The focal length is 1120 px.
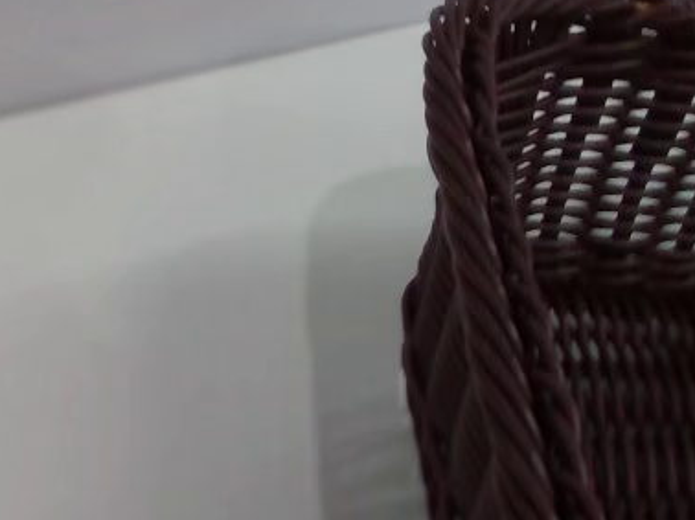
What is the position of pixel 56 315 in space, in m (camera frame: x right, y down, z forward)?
(-0.107, 0.020, 0.409)

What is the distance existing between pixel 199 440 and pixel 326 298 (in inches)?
2.93

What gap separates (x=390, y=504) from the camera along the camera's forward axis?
36.8 centimetres

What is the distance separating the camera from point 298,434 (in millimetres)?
383

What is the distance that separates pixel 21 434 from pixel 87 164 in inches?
4.90

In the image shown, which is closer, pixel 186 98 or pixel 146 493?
pixel 146 493

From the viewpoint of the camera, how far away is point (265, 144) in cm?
46.8

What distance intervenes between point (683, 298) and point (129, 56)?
0.772 ft

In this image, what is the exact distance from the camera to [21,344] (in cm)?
40.0

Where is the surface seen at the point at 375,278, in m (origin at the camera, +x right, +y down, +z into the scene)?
(0.011, 0.007, 0.427)

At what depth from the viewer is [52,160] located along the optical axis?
453 mm

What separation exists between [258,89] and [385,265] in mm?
108

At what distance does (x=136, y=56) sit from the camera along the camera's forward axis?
0.453 meters

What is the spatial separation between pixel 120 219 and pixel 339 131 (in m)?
0.101

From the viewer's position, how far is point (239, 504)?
36.5cm

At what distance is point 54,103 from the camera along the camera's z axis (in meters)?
0.457

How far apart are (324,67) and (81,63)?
108 millimetres

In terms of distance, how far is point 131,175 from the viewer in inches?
17.83

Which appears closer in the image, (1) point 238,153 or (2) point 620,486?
(2) point 620,486

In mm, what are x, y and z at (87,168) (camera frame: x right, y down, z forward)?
(-106, -38, 453)

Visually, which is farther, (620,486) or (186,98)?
(186,98)
